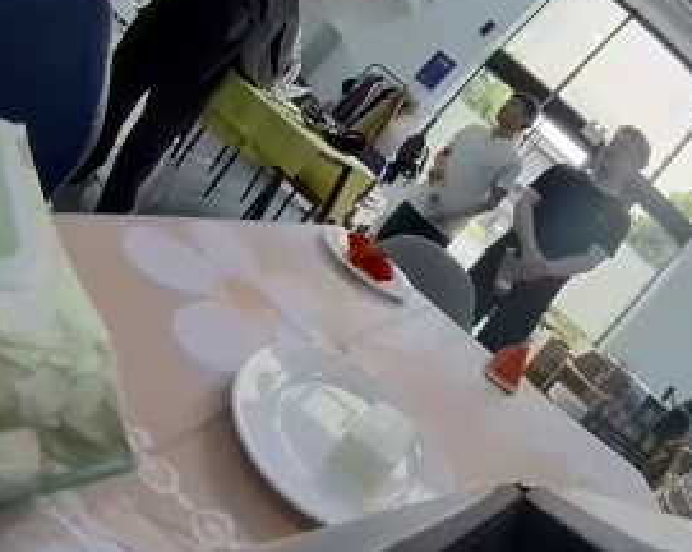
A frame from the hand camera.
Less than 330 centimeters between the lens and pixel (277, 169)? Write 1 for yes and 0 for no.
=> 1
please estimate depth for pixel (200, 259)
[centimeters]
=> Depth: 31.0 centimeters.
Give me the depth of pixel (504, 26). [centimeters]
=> I'd say 374.6 centimeters.
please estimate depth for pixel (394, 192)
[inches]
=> The camera is 160.9 inches from pixel (394, 192).
